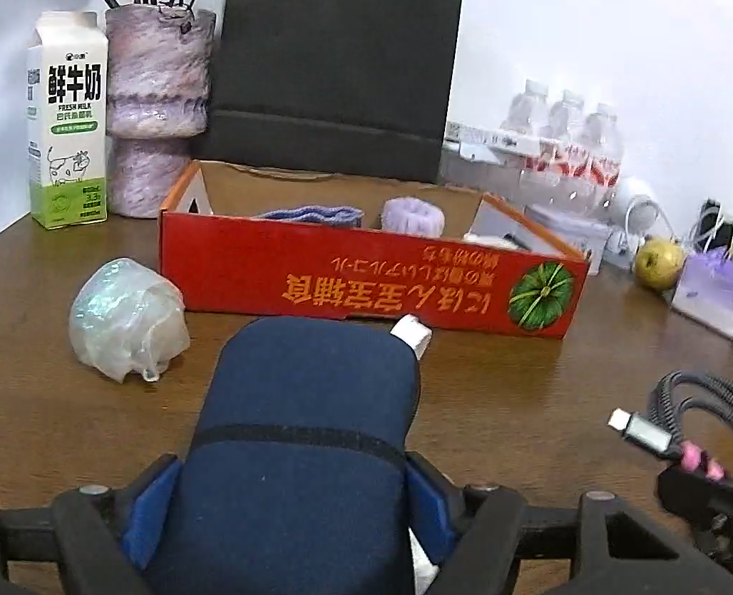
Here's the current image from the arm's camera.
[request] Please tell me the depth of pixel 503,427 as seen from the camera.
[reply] 29.4 cm
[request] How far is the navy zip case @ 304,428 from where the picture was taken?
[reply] 13.8 cm
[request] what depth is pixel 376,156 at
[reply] 57.1 cm
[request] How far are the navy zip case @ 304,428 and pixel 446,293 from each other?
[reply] 26.4 cm
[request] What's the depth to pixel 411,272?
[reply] 37.4 cm
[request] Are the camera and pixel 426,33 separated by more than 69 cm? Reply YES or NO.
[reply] NO
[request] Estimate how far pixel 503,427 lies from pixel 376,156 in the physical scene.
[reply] 36.4 cm
